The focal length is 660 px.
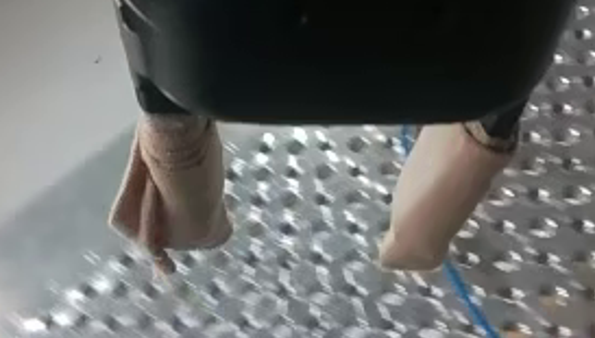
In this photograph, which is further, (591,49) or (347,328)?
(591,49)

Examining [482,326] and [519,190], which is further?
[519,190]

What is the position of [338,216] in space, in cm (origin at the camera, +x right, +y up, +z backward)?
(1.7, -2.0, -27.6)

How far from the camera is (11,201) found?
1229 mm

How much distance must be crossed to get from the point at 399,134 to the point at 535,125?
0.056 meters

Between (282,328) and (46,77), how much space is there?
50.82 inches

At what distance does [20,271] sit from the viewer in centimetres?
29.0

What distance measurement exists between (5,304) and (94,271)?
0.041 metres

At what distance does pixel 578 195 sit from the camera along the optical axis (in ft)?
0.861

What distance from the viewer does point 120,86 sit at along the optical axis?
134.6 cm

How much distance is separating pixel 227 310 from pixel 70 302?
0.070 m

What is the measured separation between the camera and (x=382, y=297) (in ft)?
0.829

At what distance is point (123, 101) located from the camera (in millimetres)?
1321

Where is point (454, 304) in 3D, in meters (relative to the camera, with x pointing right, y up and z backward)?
(0.058, -0.050, -0.246)

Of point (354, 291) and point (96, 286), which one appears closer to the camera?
point (354, 291)

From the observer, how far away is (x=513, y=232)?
0.846 ft

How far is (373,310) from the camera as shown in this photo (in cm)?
25.0
